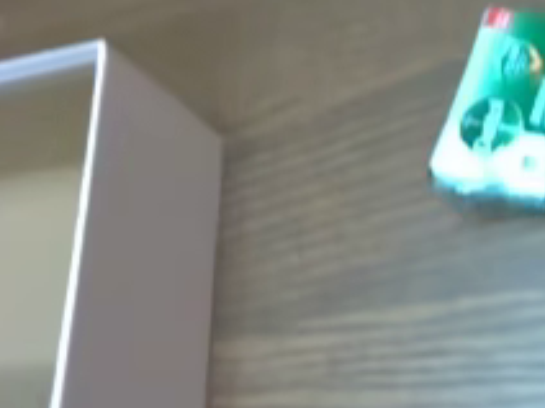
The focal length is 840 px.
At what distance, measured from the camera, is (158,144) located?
388mm

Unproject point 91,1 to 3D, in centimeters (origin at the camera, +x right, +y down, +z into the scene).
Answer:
(-11.2, -12.8, 53.3)

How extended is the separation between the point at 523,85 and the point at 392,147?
2.96 inches

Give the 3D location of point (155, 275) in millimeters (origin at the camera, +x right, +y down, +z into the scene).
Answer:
(-49, 30, 372)

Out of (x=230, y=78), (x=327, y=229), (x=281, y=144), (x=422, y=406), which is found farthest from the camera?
(x=230, y=78)

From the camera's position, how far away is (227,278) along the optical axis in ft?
1.366

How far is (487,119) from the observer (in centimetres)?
35.2

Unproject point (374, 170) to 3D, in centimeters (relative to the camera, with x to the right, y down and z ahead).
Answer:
(5.0, -1.6, 40.1)

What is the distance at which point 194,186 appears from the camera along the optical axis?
0.413 meters

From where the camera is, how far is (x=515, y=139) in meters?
0.344

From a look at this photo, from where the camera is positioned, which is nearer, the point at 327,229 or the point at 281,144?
the point at 327,229

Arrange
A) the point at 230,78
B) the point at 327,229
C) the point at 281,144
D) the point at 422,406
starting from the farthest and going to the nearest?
the point at 230,78 → the point at 281,144 → the point at 327,229 → the point at 422,406

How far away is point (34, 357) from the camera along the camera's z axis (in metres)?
0.451

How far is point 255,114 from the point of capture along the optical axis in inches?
17.49

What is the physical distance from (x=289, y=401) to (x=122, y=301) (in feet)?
0.295

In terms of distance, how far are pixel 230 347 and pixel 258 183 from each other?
83 millimetres

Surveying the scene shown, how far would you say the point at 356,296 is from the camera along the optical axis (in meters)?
0.383

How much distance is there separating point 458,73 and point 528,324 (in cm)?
12.9

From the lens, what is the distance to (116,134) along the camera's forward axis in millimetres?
359

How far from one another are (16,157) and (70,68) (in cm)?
11.4

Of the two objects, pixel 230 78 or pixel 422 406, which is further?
pixel 230 78

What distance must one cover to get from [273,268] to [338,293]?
0.121 feet
